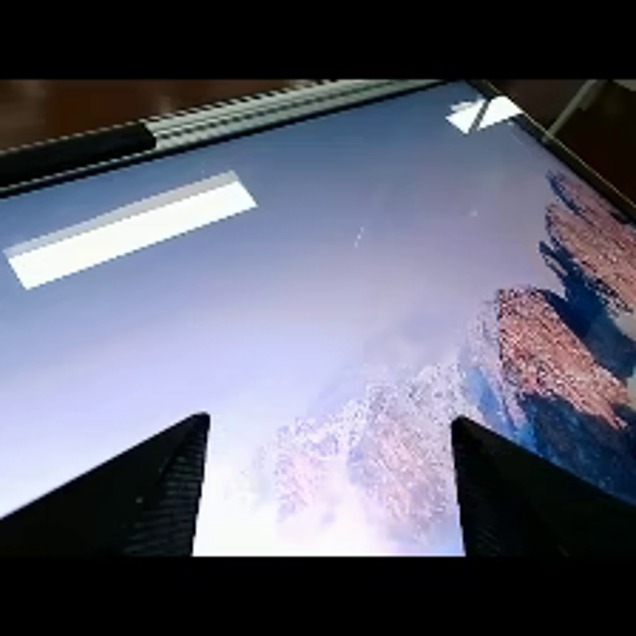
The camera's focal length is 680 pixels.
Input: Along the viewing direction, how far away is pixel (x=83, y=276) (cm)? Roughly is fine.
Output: 70
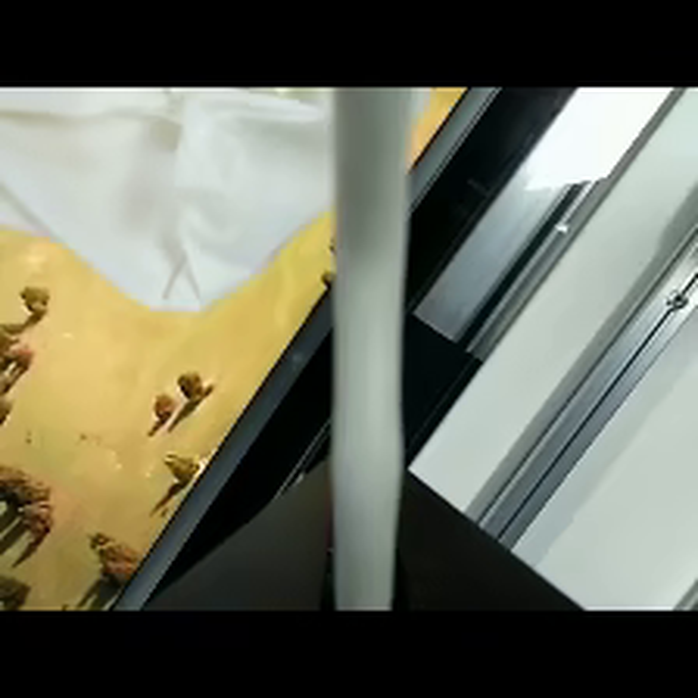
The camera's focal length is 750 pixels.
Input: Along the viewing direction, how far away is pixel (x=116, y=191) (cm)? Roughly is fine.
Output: 35
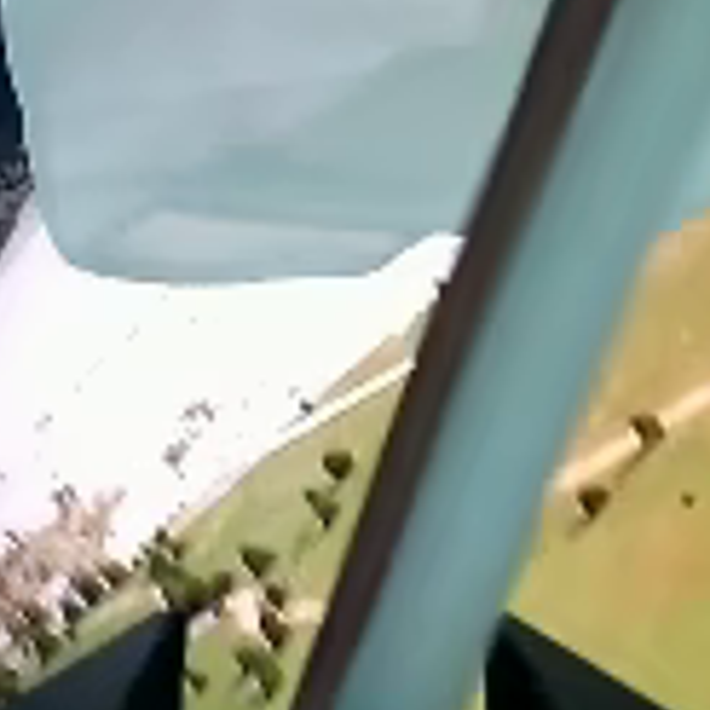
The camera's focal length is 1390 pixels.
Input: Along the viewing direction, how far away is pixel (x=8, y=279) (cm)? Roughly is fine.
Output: 43
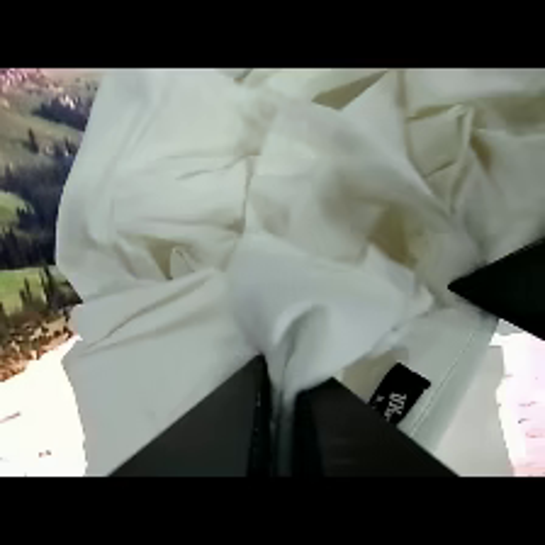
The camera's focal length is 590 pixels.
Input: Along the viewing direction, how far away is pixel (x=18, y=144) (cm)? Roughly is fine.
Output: 34
